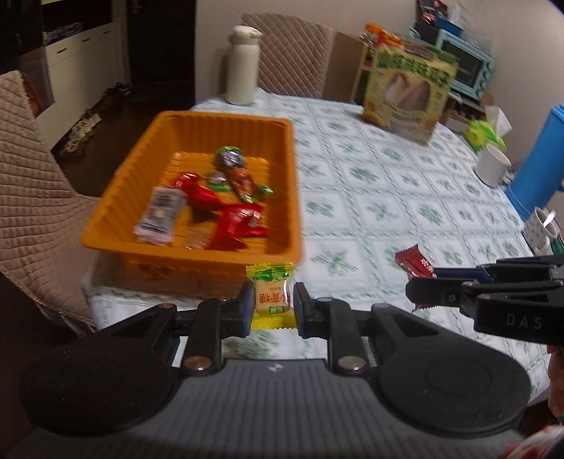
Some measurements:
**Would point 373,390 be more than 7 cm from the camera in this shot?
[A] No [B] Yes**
A

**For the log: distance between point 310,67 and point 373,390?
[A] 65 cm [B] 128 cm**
B

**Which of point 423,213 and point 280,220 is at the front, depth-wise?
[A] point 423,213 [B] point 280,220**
B

